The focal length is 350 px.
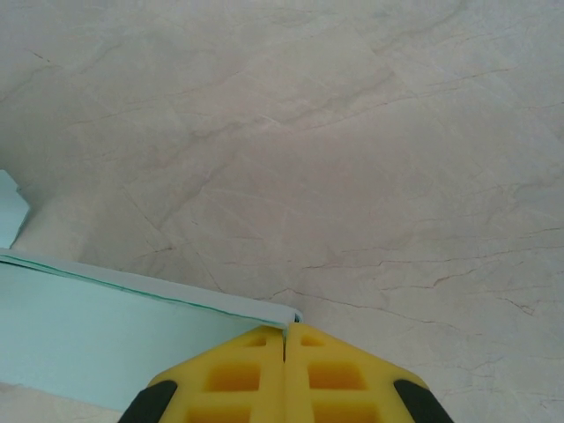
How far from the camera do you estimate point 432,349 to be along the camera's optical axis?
20.4 centimetres

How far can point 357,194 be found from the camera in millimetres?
231

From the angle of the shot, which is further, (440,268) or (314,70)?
(314,70)

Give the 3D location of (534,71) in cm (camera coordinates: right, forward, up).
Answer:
(18.3, 24.5, 10.1)

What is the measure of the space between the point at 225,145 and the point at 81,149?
0.355 ft

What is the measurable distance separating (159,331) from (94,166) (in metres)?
0.193

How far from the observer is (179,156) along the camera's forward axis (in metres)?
0.248

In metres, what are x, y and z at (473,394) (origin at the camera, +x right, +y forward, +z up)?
(0.112, 0.197, -0.104)

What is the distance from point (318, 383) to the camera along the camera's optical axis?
0.071 meters

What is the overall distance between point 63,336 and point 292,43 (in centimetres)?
24.4

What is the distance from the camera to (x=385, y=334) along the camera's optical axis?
0.208 m

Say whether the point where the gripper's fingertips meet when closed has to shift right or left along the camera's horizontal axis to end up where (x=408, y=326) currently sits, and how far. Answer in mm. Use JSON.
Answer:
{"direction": "right", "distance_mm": 78}

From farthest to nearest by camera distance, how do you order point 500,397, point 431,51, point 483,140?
point 431,51
point 483,140
point 500,397

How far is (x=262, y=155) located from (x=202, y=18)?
132 mm

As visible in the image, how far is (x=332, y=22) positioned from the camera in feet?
0.877

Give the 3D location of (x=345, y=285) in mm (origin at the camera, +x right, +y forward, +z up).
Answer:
(43, 217, -45)

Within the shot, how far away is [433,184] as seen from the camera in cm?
22.9

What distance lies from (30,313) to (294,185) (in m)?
0.164

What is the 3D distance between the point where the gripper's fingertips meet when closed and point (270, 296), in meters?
0.128

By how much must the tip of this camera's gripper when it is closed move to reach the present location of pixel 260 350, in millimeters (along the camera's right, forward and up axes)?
(-5, -18, 5)

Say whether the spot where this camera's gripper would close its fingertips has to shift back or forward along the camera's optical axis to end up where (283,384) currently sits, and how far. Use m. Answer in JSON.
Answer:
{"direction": "back", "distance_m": 0.031}

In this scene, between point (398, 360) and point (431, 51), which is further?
point (431, 51)

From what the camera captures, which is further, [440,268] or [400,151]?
[400,151]

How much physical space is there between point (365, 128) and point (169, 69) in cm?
15.6

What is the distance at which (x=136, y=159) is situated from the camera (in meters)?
0.250

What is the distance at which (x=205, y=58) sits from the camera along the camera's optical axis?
0.267 meters

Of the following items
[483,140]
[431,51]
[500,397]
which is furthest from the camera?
[431,51]
